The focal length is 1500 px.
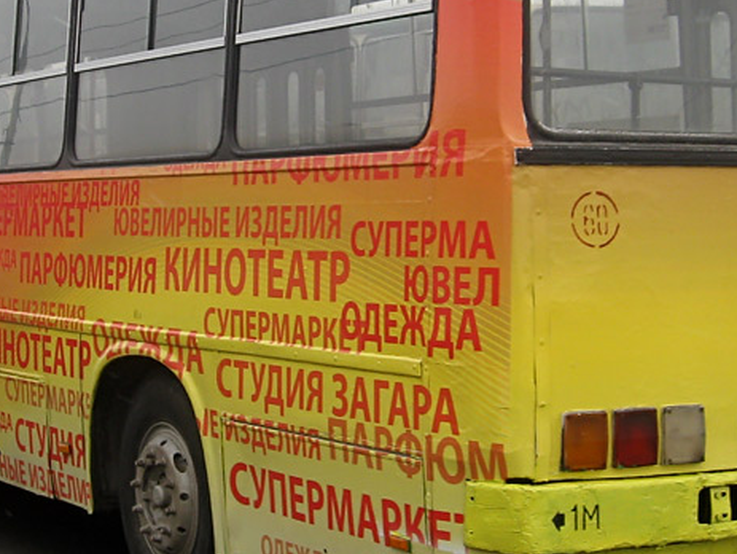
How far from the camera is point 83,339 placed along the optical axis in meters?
6.71

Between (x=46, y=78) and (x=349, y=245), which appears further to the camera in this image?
(x=46, y=78)

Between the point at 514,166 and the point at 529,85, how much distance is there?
290mm

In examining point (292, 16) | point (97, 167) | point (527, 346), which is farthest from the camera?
point (97, 167)

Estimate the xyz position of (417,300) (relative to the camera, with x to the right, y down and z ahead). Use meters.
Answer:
(0.15, 0.07, 4.73)

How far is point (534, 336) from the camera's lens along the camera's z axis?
14.5 feet

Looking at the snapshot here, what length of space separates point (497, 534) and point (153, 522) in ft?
7.64

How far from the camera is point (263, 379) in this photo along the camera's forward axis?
5.46 m

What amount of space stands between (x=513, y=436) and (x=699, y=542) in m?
0.69

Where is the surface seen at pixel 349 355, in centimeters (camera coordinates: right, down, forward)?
(-6, 26, 501)

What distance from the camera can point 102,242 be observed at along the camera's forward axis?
6550mm

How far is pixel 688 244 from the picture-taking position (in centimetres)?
473

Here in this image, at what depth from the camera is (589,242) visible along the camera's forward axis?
179 inches

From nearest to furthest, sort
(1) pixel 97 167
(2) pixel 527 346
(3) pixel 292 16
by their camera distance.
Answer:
(2) pixel 527 346, (3) pixel 292 16, (1) pixel 97 167

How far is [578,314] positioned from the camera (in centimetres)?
450

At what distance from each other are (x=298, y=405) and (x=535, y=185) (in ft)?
4.30

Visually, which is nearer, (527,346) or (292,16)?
(527,346)

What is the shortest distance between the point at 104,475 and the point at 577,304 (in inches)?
117

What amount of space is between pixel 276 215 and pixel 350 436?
0.88 metres

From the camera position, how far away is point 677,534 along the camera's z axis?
455 cm

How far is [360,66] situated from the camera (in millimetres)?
5064

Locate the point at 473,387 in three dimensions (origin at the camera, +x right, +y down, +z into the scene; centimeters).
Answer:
(31, 33, 451)

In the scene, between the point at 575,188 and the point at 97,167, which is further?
the point at 97,167
